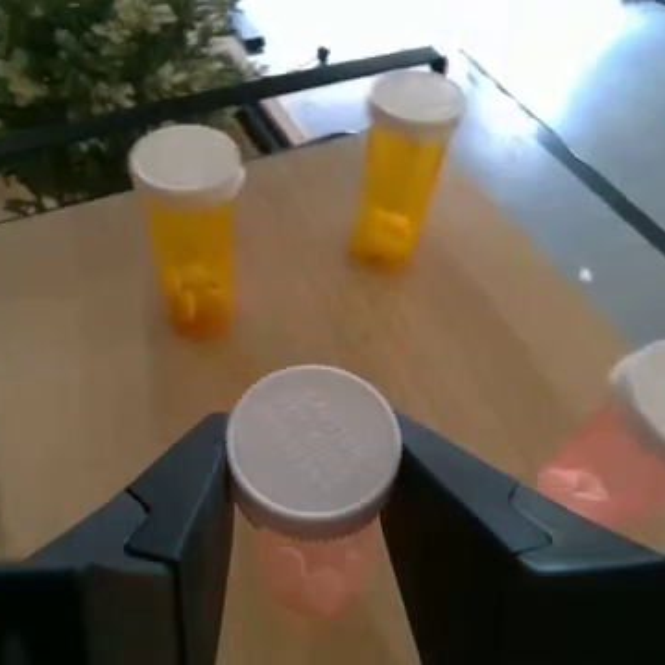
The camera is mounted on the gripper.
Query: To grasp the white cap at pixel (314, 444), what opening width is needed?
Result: Around 26mm.
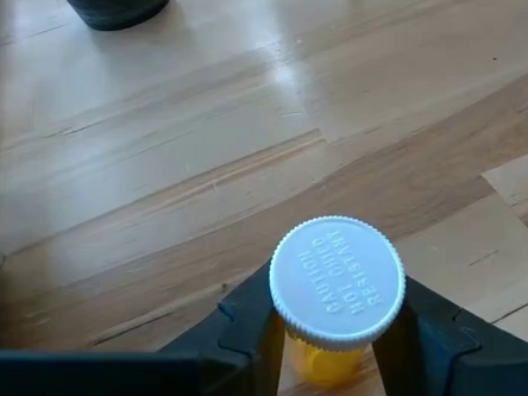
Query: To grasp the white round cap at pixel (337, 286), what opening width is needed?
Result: Around 27mm.
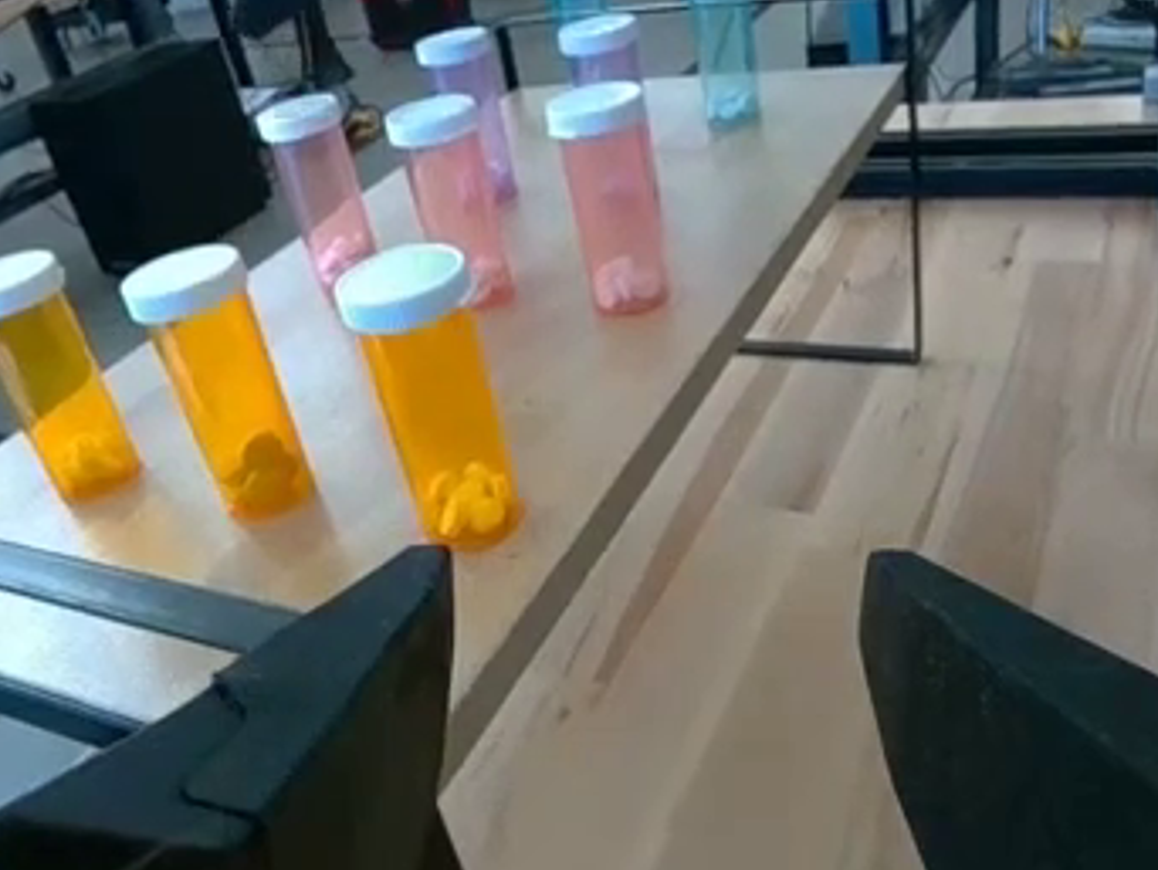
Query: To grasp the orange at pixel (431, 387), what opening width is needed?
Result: Around 22mm.
